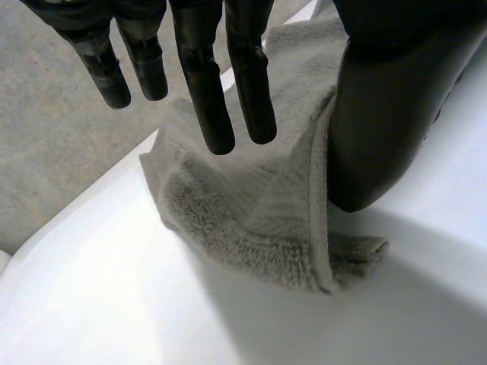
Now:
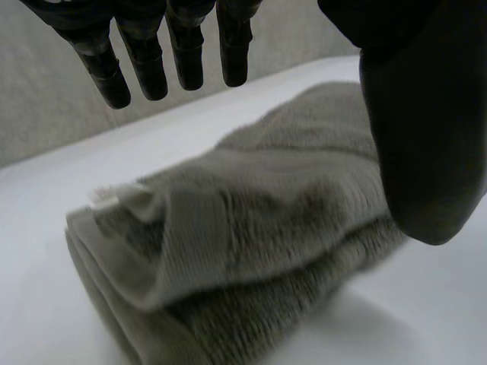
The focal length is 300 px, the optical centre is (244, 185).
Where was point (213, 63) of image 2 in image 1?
out of view
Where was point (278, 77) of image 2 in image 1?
out of view
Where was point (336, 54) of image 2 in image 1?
out of view
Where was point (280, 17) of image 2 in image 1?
out of view
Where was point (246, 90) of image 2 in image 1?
out of view
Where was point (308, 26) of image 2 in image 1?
out of view
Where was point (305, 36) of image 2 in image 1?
out of view
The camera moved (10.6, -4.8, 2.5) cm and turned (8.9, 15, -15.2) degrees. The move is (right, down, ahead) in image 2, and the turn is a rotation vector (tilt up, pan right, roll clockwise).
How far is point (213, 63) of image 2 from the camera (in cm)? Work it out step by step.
Match in image 1: out of view, so can't triangulate
Depth: about 73.0 cm
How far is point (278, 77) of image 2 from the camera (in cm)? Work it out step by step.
Match in image 1: out of view, so can't triangulate
Depth: about 79.3 cm
